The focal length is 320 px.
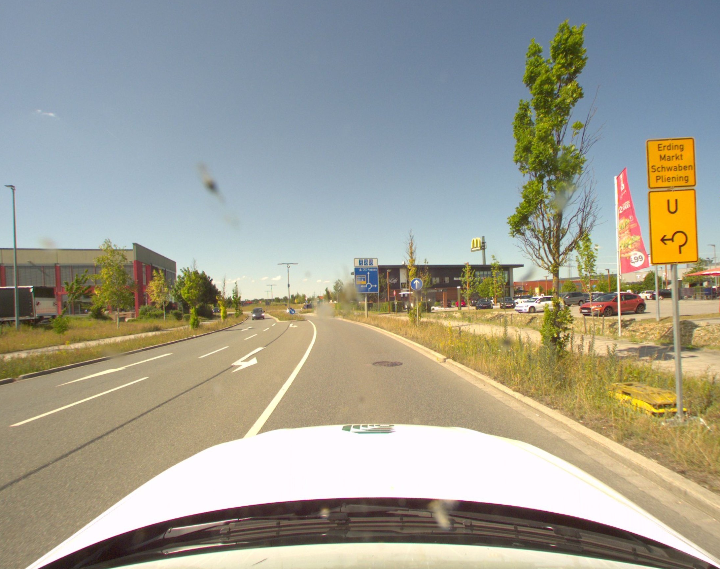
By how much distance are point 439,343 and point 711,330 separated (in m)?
13.2

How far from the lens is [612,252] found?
13.6 feet

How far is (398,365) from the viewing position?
25.6 ft

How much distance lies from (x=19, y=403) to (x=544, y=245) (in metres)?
10.2

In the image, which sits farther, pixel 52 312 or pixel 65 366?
pixel 52 312

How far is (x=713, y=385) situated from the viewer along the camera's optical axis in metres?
4.35

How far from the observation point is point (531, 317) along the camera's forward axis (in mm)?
25527

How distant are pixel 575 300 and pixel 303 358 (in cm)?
3913

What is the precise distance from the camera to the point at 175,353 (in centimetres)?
1222

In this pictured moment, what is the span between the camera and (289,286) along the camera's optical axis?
40917 mm

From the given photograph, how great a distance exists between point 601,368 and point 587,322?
59.4ft

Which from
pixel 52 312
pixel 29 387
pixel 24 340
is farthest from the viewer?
pixel 52 312

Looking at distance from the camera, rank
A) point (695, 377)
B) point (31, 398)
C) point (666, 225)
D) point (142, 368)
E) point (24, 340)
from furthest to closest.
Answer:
point (24, 340) → point (142, 368) → point (31, 398) → point (695, 377) → point (666, 225)

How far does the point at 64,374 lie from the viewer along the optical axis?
29.4 ft

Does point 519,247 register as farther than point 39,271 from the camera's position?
No

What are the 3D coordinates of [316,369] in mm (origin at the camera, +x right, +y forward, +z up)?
(-1034, 7562, -2014)

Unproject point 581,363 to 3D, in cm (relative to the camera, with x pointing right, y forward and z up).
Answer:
(372, 526, -131)

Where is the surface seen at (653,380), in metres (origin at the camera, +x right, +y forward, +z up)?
(4.49, 4.77, -1.45)

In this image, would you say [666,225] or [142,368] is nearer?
[666,225]

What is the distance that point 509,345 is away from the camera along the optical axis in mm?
8040

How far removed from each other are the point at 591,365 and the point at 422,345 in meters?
5.34

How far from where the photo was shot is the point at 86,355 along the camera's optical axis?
37.5 feet

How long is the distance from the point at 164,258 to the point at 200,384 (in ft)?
225
